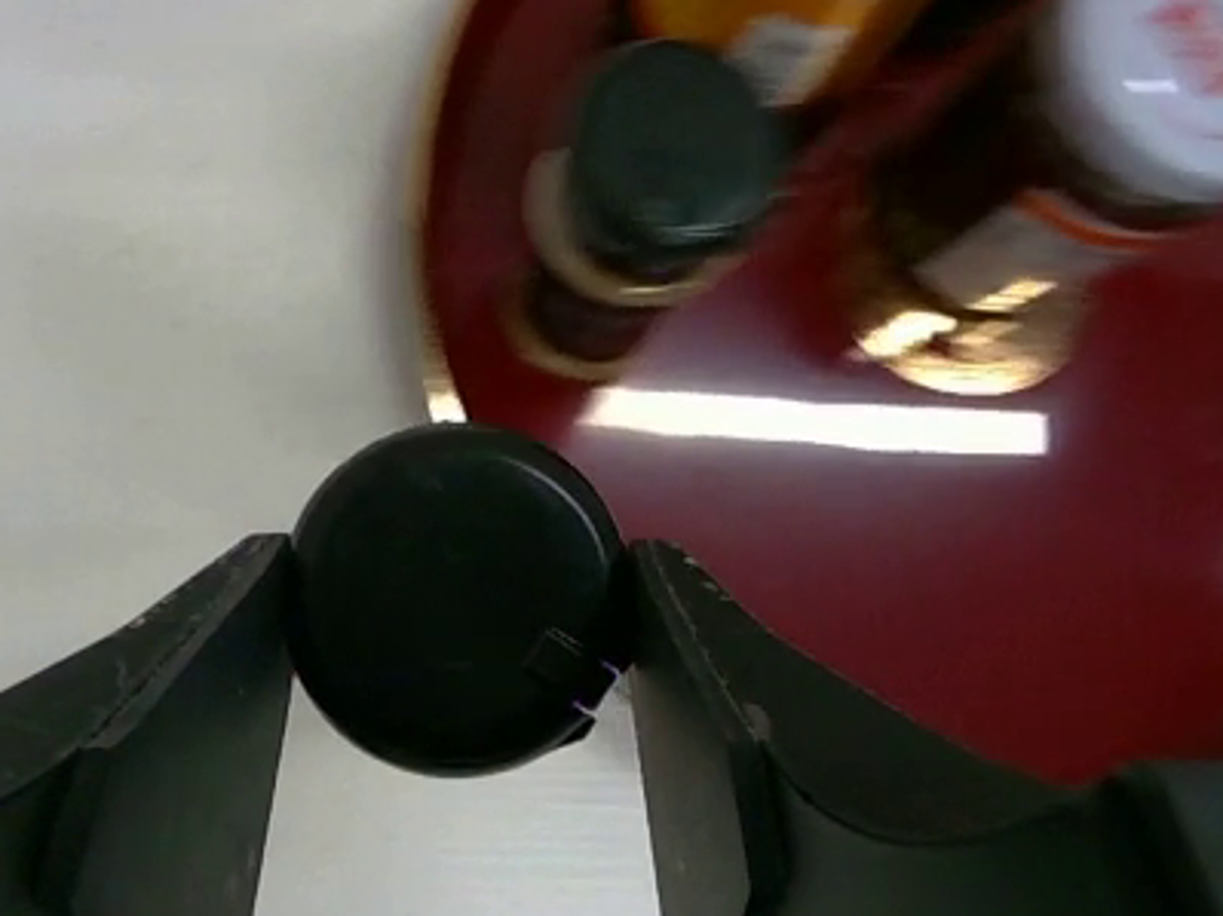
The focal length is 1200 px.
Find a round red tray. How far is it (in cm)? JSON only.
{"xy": [1206, 540], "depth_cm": 31.9}
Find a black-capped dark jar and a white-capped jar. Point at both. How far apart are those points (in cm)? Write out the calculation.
Black-capped dark jar: at (666, 173), depth ≈ 20.6 cm
White-capped jar: at (1200, 65), depth ≈ 23.3 cm
Gap across the image ≈ 11.3 cm
Depth gap = 23.3 - 20.6 = 2.7 cm
Distance = √(gap across the image² + depth gap²) = √(11.3² + 2.7²) = 11.6 cm
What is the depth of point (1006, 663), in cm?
30.7
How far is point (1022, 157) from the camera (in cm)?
25.8
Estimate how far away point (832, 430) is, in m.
0.313
